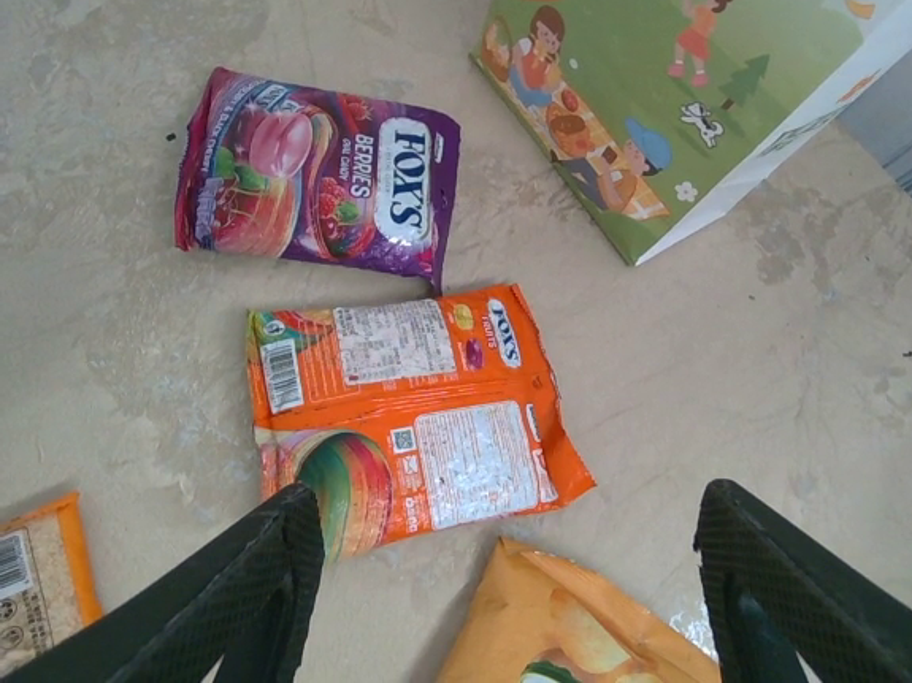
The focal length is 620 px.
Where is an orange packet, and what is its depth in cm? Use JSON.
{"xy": [413, 414], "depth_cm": 31.6}
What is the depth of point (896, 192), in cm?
56.7
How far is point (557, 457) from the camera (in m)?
0.341
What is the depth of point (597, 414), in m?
0.380
